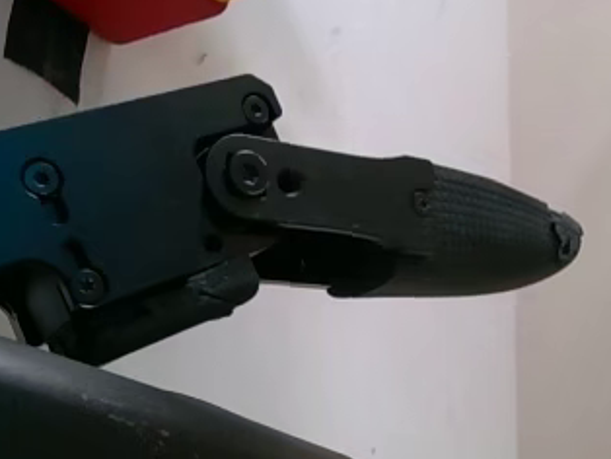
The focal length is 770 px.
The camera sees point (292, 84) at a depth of 36.1 centimetres.
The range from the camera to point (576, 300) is 74.9 centimetres.
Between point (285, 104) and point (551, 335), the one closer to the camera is point (285, 104).
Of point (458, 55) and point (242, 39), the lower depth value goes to point (242, 39).
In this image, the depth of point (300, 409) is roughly 34.0 centimetres.
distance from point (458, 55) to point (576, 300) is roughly 29.1 centimetres
